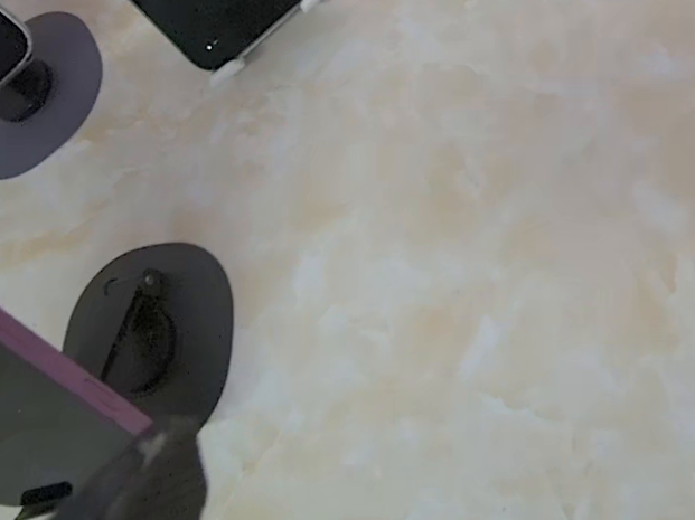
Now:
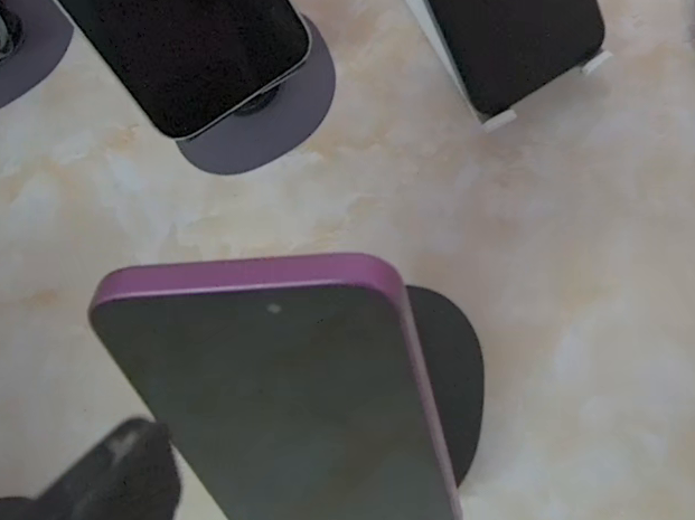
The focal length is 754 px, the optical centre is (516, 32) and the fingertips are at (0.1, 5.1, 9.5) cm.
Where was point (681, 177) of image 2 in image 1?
[409, 88]
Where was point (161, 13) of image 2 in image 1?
out of view
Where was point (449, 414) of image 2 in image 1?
[155, 352]
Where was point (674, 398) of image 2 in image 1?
[400, 294]
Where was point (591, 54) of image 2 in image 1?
out of view
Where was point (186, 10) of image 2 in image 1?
out of view
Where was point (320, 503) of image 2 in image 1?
[38, 453]
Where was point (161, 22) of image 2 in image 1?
out of view
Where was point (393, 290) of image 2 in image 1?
out of view
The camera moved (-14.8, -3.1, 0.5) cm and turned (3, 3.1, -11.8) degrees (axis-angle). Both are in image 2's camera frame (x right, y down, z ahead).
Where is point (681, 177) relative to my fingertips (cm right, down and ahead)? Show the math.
In image 1: (409, 88)
Lens distortion: small
Corrected for the turn = (409, 88) rotated by (-3, -3.1, 11.8) degrees = (353, 101)
Disparity in x = 353 - 681 = -328 px
Pixels from centre = 353 - 516 = -163 px
Depth = (focal length * move right - pixels from centre * move ahead) / disparity = (754 * (-14.8) - (-163) * 0.5) / (-328) = (-11159.2 - (-81.5)) / (-328) = -11077.7 / (-328) = 33.8 cm
Right of the camera: about 7.4 cm
Down from the camera: about 6.1 cm
Offset = (right, down, depth) - fingertips = (7.4, 6.1, 33.8) - (0.1, 5.1, 9.5) = (7.3, 1.0, 24.3) cm
Would closing now pinch that exact spot? no
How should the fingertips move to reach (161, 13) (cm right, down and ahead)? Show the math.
In image 1: out of view, so can't triangulate
Depth: about 29.3 cm
Right of the camera = (x - centre x) * depth / focal length = (161 - 516) * 29.3 / 754 = -13.8 cm
Down from the camera = (y - centre y) * depth / focal length = (13 - 32) * 29.3 / 754 = -0.7 cm
Offset = (right, down, depth) - fingertips = (-13.8, -0.7, 29.3) - (0.1, 5.1, 9.5) = (-13.9, -5.8, 19.8) cm
Would closing now pinch that exact spot? no
